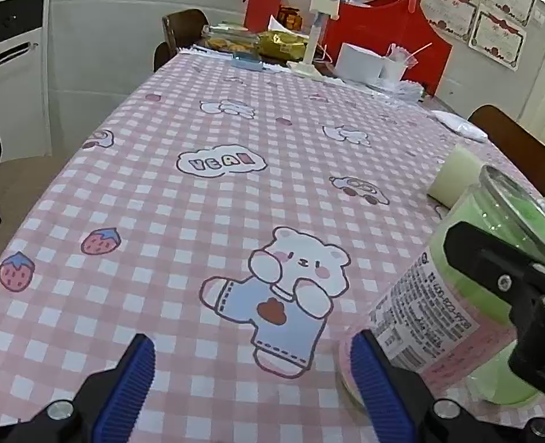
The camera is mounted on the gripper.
the point at <209, 135> observed depth:
41 centimeters
distance the point at <484, 279> to the point at <3, 417>:
22 centimeters
d(the point at <149, 180>, the point at <391, 410>):
28 centimeters
the point at <94, 209> distance from lens:
26 centimeters
the point at <149, 180> depth from viewpoint:
31 centimeters
the point at <3, 417> vs the point at <391, 410> nearer camera:
the point at <391, 410>
Euclidean distance the point at <94, 209> to the point at <209, 135>:
19 centimeters
